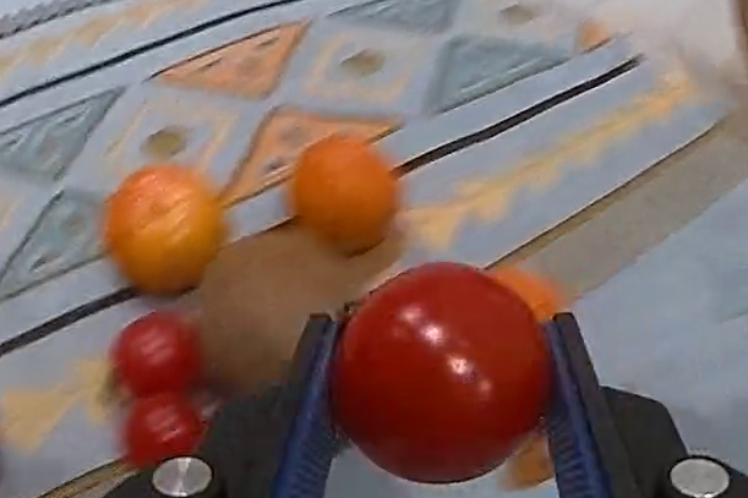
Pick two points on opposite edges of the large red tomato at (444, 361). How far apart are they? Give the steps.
Physical size ≈ 3.3 cm
Endpoints: (424, 482), (461, 266)
Size in pixels = √((461 − 424)² + (482 − 266)²) = 219 px
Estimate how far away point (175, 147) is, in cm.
30.5
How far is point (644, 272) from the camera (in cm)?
27.9
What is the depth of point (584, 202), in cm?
30.4
